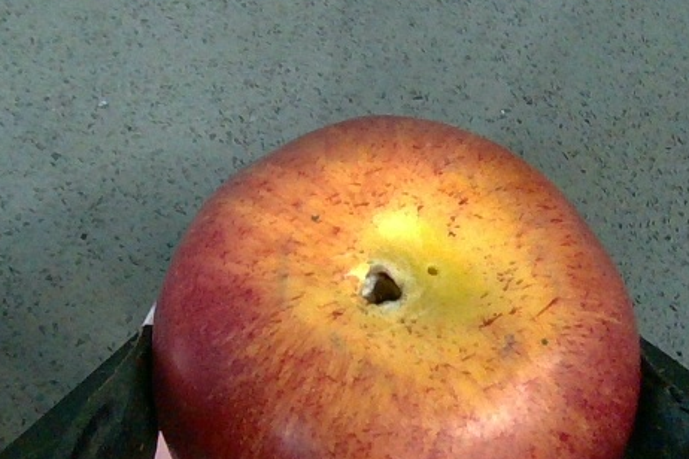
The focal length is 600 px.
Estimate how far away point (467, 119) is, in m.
0.256
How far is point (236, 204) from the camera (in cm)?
8.4
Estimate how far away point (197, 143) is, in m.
0.232
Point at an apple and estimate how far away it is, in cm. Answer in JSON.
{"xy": [394, 343], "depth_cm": 7.2}
